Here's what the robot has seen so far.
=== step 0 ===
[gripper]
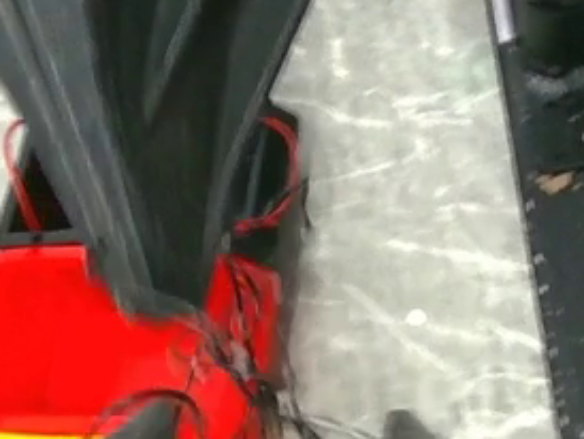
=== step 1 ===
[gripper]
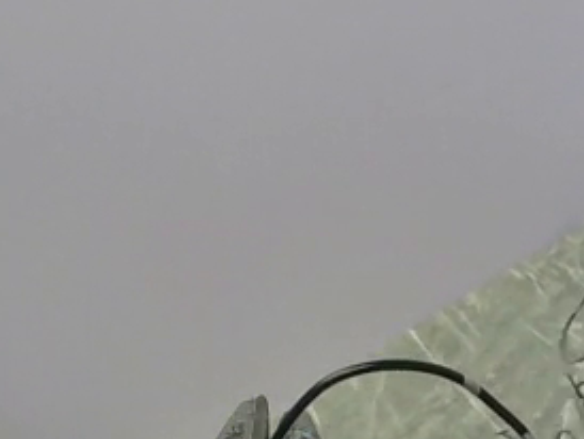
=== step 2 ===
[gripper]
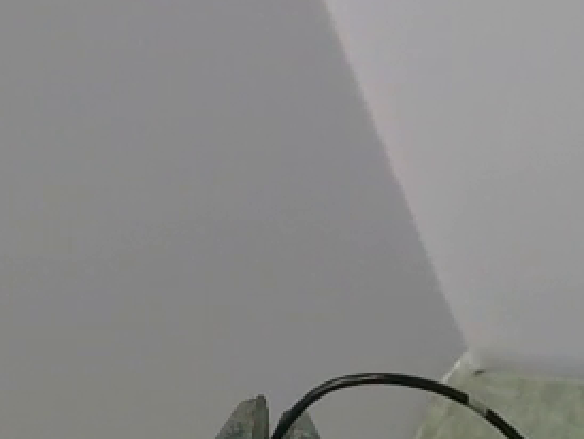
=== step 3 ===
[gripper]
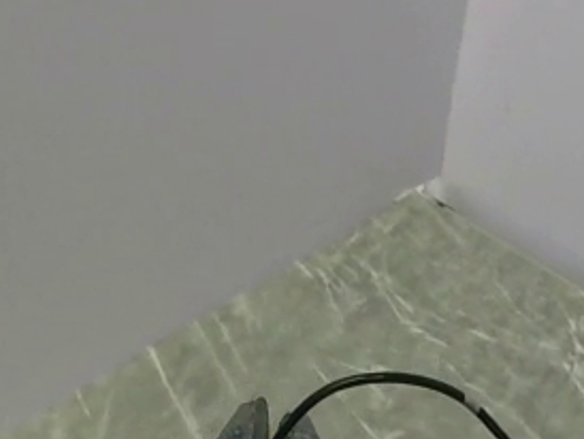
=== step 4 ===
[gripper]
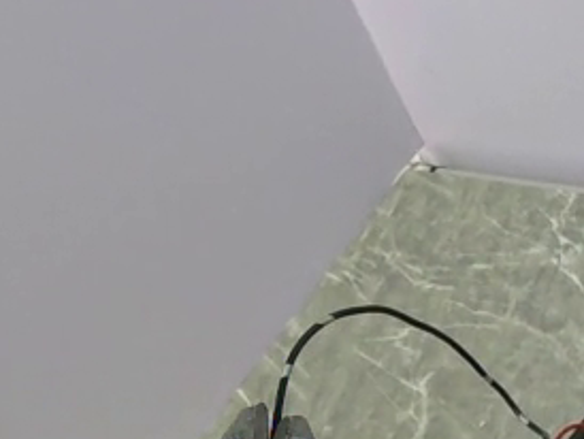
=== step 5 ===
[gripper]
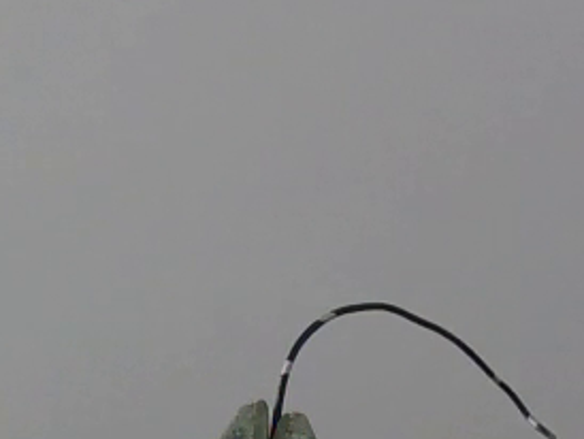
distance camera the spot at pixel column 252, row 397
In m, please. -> I'd say 0.602m.
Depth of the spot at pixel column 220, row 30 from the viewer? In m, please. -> Its depth is about 0.585m.
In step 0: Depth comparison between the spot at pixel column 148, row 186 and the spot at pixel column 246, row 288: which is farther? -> The spot at pixel column 246, row 288 is the farther one.
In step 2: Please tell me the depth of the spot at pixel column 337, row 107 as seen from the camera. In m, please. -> 0.839m.
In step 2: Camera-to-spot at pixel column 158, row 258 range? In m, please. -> Around 0.676m.
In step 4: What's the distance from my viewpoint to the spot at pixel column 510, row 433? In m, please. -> That's 0.662m.
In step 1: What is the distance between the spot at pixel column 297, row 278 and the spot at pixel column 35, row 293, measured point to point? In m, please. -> approx 0.267m
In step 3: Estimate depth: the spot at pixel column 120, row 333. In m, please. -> Looks like 0.650m.
